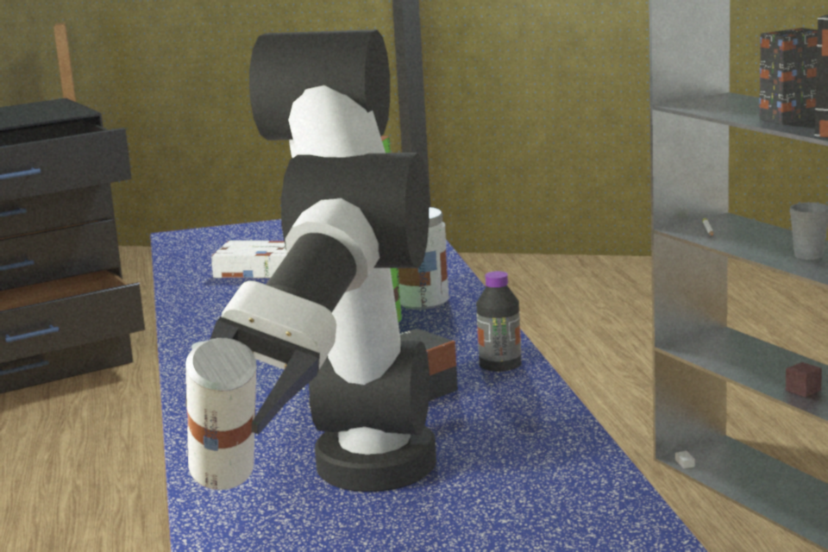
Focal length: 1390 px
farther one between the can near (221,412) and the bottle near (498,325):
The bottle.
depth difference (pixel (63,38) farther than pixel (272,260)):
2.17 meters.
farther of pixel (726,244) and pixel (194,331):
Pixel (726,244).
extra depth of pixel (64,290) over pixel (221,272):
1.44 meters.
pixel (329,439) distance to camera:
1.61 meters.
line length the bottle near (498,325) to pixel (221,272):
0.68 meters.
